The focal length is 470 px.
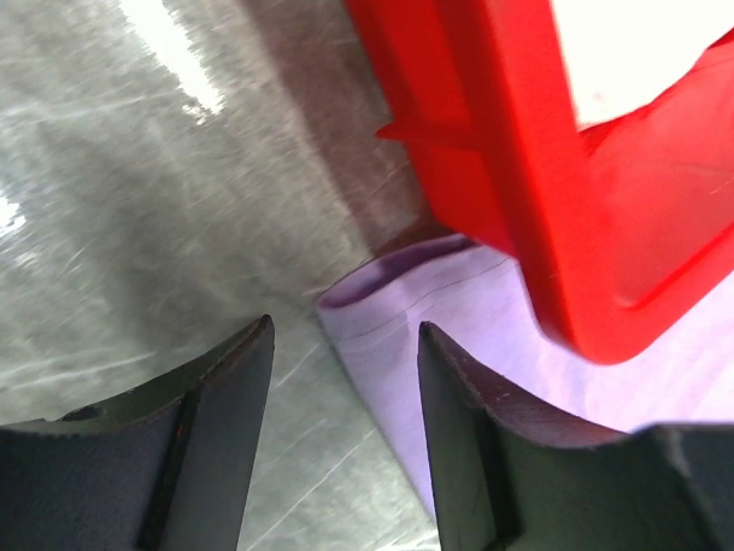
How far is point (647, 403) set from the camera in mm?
272

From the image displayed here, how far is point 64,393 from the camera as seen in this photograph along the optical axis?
0.430ft

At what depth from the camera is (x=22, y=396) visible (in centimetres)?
12.6

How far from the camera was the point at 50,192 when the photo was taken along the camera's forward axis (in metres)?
0.116

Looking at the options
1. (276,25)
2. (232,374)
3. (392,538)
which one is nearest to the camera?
(232,374)

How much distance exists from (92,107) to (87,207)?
0.025 m

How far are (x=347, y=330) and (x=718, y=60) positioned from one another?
186mm

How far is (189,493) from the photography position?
0.082 m

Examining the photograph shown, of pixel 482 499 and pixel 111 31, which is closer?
pixel 482 499

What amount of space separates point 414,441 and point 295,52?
0.153 meters

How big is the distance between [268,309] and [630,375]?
0.681ft

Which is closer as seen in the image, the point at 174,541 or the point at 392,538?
the point at 174,541

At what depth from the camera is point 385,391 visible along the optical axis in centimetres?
18.2

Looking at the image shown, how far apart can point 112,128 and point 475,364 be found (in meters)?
0.106

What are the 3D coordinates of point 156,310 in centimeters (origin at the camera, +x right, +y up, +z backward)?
(-6.1, -1.0, -13.5)

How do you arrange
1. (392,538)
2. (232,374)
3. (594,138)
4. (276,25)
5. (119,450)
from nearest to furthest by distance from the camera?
1. (119,450)
2. (232,374)
3. (276,25)
4. (594,138)
5. (392,538)

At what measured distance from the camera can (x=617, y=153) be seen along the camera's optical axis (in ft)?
0.552

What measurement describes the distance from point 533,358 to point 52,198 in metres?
0.191

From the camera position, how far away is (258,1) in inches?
4.85

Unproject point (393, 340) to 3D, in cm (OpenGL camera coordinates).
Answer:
(1.0, -2.4, -17.3)

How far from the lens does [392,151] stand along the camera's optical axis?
153 mm

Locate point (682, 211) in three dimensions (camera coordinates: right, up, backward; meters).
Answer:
(0.085, 0.017, -0.127)
